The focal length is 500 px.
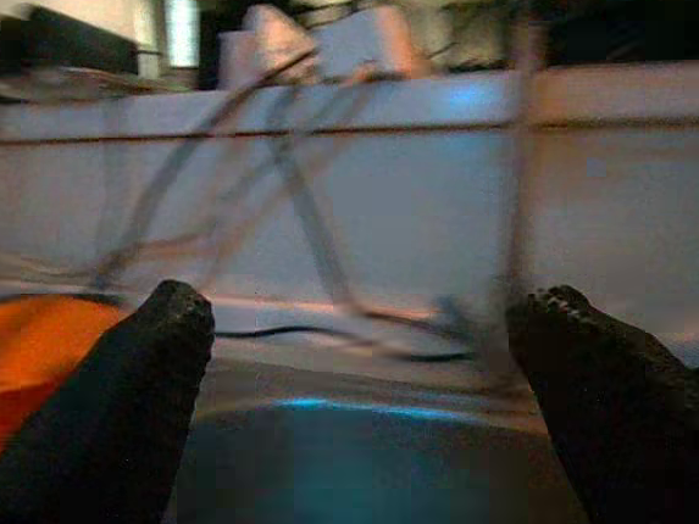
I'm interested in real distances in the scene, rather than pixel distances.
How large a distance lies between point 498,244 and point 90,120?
1.316 feet

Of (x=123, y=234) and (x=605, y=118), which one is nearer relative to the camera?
(x=605, y=118)

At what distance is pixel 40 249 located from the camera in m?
0.538

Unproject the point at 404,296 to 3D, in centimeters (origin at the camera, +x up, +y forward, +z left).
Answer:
(-3.0, 42.5, -4.7)

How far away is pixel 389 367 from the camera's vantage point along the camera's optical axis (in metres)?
0.416

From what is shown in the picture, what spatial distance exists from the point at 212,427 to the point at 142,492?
0.318m

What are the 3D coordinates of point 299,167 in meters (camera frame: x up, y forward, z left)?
(0.081, 0.422, 0.043)

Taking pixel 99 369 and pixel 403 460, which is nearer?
pixel 99 369

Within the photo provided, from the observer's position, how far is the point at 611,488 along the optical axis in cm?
7.3

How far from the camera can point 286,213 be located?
0.438 m

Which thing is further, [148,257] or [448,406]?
[148,257]

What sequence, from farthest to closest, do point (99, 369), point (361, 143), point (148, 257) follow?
point (148, 257)
point (361, 143)
point (99, 369)

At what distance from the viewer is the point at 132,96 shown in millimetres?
457

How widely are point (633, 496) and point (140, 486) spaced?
68 mm

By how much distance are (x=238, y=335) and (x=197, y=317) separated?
39.9 cm

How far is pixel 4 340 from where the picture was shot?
399 millimetres

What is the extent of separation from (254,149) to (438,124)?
6.29 inches

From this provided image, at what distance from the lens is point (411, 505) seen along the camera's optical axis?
355 mm

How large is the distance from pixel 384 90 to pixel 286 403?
256mm

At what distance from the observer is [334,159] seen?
16.19 inches

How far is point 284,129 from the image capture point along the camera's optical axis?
417 mm

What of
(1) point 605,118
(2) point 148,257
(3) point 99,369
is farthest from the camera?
(2) point 148,257

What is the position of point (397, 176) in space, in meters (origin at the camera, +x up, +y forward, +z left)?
(0.069, 0.400, -0.038)
